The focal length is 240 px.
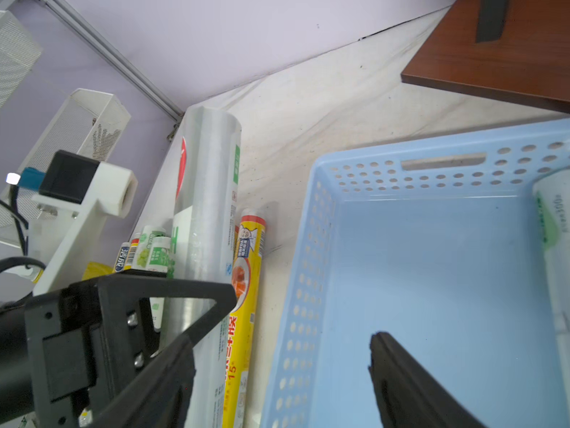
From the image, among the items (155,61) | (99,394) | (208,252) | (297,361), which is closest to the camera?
(99,394)

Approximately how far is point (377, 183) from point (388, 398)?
9.38 inches

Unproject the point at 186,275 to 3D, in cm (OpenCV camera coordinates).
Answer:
(-7.1, 4.1, 17.5)

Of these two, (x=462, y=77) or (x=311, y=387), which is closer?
(x=311, y=387)

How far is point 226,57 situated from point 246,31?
9.3 centimetres

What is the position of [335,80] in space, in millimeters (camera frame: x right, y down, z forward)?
(94, -235, 454)

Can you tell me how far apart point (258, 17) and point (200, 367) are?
0.55 metres

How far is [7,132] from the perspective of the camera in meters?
0.49

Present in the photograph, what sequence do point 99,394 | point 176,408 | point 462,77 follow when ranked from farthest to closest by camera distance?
point 462,77 → point 99,394 → point 176,408

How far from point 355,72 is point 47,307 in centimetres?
48.8

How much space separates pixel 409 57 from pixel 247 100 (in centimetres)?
35.9

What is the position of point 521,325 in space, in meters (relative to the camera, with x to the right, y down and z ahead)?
(0.198, 0.087, 0.210)

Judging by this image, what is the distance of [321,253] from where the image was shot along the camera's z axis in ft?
0.96

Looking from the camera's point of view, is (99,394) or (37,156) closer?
(99,394)

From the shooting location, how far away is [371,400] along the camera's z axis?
0.24 m

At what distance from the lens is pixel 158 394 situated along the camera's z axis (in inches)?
2.94

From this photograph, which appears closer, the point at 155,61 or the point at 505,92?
the point at 505,92

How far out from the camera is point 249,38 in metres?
0.52

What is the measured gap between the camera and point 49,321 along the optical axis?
12.5 centimetres

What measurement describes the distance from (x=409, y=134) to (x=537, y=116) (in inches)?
4.86

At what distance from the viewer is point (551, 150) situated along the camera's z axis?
0.638 ft

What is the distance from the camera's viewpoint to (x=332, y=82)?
0.46 metres

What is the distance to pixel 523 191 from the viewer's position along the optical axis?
0.775 feet
